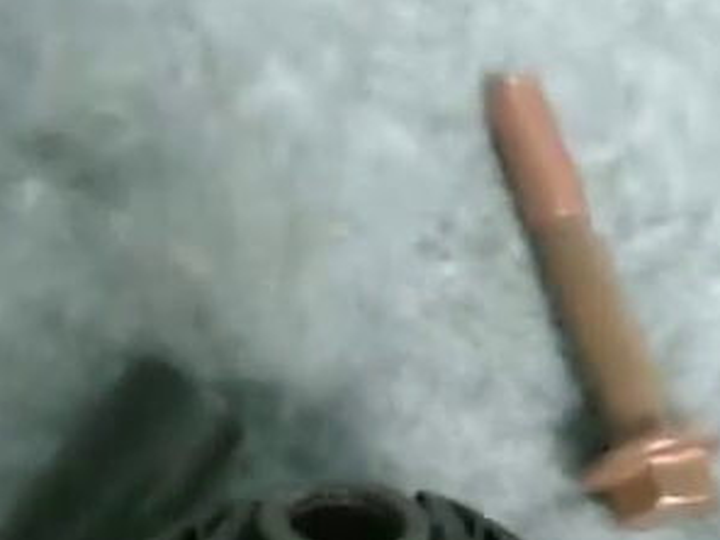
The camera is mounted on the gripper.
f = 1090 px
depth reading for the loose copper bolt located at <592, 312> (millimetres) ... 157
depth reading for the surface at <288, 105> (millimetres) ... 177
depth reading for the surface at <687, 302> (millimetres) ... 166
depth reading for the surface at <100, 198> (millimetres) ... 167
